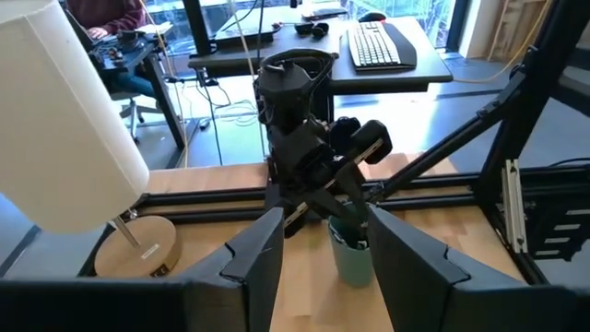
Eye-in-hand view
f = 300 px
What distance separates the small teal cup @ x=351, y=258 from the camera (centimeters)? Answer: 40.1 cm
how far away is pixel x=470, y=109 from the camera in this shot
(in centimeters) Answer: 233.9 cm
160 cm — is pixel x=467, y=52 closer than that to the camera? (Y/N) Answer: N
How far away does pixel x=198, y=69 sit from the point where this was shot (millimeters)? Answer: 933 mm
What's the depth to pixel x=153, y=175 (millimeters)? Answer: 715 mm
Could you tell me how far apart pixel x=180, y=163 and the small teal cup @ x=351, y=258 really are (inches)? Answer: 77.9 in
